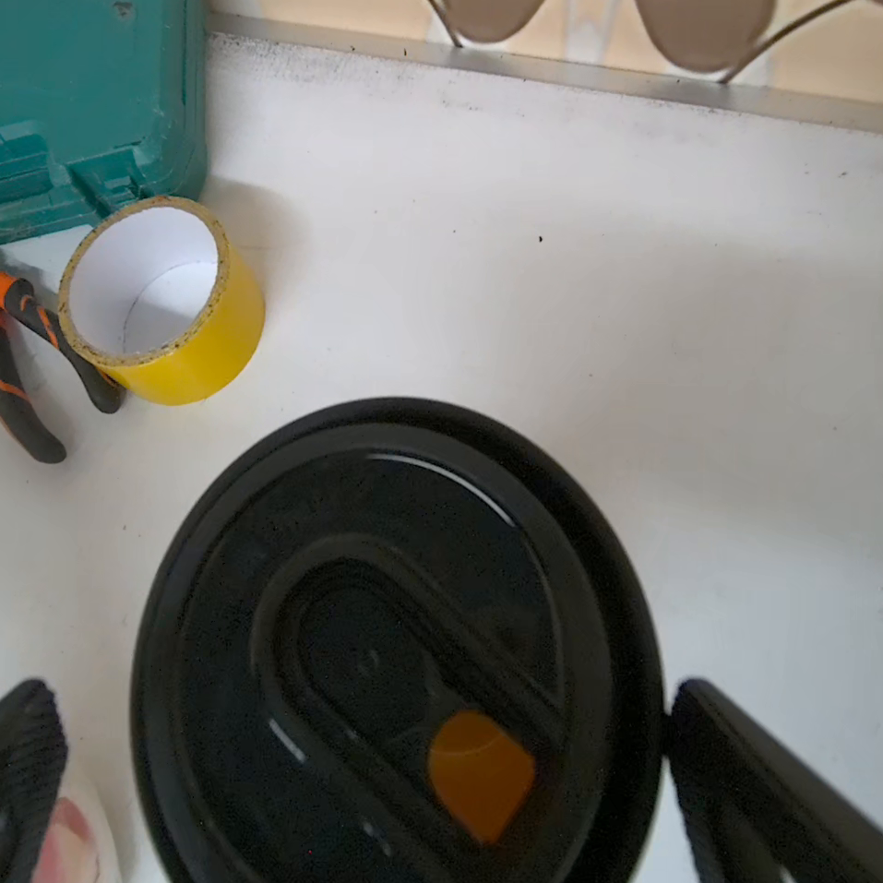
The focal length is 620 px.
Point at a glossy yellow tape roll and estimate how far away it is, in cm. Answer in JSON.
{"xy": [161, 297], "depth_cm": 35.0}
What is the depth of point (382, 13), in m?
0.406
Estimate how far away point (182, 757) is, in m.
0.098
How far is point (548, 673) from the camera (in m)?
0.092
